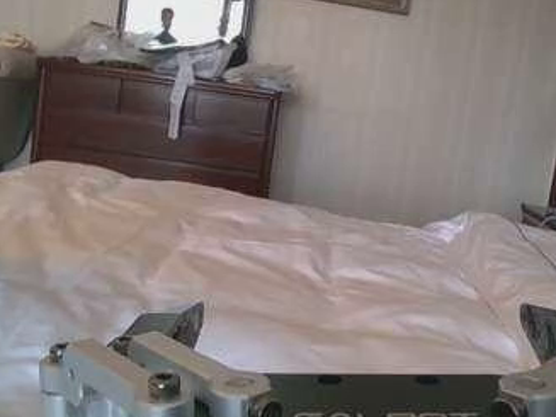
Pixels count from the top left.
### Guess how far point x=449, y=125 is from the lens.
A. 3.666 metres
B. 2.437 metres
A

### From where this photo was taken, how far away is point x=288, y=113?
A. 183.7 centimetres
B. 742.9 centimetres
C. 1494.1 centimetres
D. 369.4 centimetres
D

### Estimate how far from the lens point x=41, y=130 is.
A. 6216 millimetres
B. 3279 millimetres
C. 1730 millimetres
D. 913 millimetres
B

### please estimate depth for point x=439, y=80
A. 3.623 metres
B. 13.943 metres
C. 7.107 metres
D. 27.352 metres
A

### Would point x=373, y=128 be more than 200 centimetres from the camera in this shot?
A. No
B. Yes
B

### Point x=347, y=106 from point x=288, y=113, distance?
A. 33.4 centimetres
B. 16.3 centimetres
A

